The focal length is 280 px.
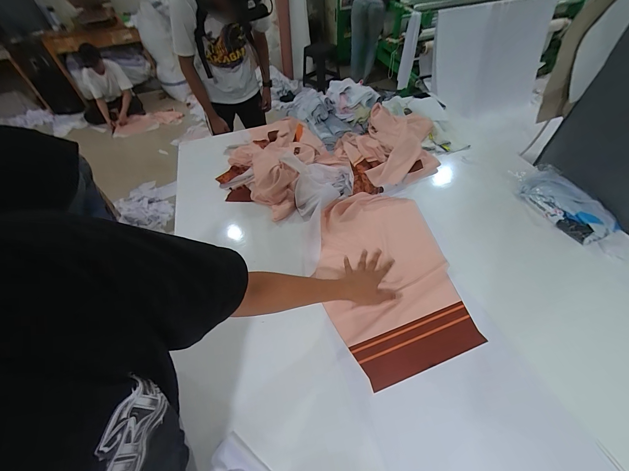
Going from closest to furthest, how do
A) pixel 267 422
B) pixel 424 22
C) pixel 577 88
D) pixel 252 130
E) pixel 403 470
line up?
pixel 403 470, pixel 267 422, pixel 577 88, pixel 252 130, pixel 424 22

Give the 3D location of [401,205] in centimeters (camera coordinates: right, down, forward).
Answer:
(26.6, -9.1, 84.9)

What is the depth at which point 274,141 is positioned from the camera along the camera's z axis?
3.442ft

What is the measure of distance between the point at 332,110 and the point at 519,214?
711 millimetres

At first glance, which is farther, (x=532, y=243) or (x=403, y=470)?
(x=532, y=243)

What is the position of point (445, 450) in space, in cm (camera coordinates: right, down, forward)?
(23.3, 38.1, 49.2)

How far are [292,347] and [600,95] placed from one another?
103.1cm

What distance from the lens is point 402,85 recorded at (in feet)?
7.944

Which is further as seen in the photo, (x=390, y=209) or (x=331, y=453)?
(x=390, y=209)

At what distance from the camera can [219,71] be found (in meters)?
1.587

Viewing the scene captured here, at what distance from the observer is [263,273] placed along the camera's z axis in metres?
0.498

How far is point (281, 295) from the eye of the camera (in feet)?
1.627

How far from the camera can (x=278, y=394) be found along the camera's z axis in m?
0.570

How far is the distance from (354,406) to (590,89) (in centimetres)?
99.6

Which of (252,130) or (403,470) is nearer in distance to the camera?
(403,470)

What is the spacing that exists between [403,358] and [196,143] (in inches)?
46.40

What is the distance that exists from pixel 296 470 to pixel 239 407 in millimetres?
154

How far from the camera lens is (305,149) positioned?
102.1cm

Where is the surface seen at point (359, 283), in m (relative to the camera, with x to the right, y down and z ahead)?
(0.099, 0.107, 0.613)

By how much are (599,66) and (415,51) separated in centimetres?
199.3

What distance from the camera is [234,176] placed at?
41.15 inches

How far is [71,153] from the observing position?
3.712 feet

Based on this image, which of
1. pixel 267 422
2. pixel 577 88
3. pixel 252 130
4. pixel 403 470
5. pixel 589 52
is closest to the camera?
pixel 403 470
